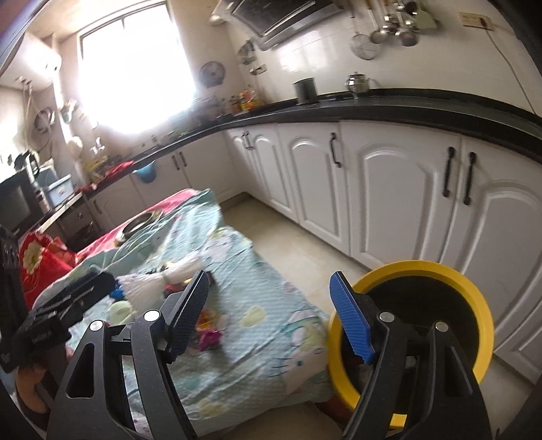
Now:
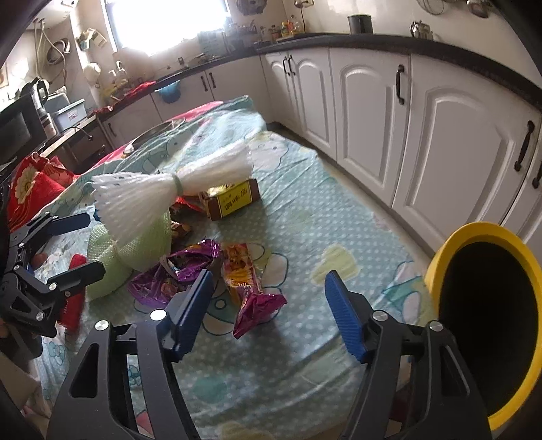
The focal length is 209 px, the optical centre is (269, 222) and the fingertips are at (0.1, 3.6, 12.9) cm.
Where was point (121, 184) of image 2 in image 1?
[135, 281]
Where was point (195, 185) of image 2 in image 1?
[176, 279]
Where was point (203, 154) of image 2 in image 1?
[179, 249]
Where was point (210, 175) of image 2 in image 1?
[184, 273]
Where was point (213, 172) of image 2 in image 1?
[185, 271]
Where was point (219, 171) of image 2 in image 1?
[188, 270]
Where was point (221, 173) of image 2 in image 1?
[189, 271]
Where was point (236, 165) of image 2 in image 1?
[197, 266]
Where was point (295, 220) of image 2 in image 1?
[234, 293]
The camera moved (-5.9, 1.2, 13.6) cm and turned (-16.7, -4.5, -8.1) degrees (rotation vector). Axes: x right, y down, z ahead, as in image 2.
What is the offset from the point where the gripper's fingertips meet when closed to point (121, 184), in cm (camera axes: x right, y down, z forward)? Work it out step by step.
Match in image 1: (135, 281)
Lens distortion: too large to triangulate
Depth by eye ≈ 13.4 cm
Right of the camera ≈ -11.8 cm
Down from the camera ≈ -3.0 cm
From the fingertips = (right, down, depth) − fingertips = (-11.8, -3.0, 13.4) − (0.1, 3.6, 12.9) = (-11.9, -6.6, 0.5) cm
Would the fingertips close on that exact spot? no
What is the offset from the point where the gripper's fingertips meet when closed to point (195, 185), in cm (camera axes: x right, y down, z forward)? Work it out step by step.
Match in image 1: (176, 279)
Lens distortion: too large to triangulate
Depth by eye ≈ 16.5 cm
Right of the camera ≈ -6.1 cm
Down from the camera ≈ -3.1 cm
From the fingertips = (right, down, depth) − fingertips = (-6.1, -3.1, 16.5) − (0.1, 3.6, 12.9) = (-6.2, -6.7, 3.6) cm
Would the fingertips close on that exact spot? no
